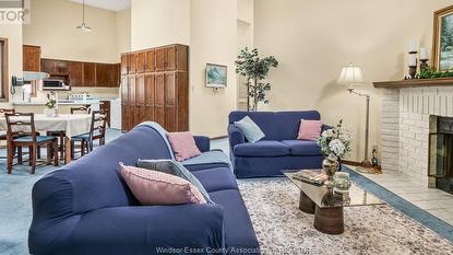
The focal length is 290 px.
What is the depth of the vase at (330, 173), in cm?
254.7
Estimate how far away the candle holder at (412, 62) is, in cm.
389.1
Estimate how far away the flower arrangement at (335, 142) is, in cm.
252.7
